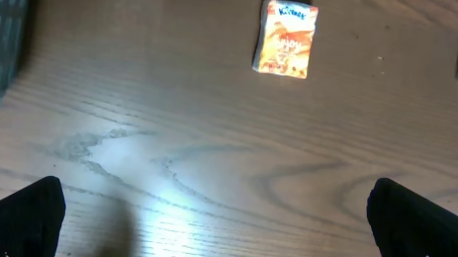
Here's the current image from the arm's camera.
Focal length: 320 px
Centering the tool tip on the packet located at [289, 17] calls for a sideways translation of 7.3 centimeters to the right.
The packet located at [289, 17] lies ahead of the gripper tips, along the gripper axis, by 23.5 centimeters.
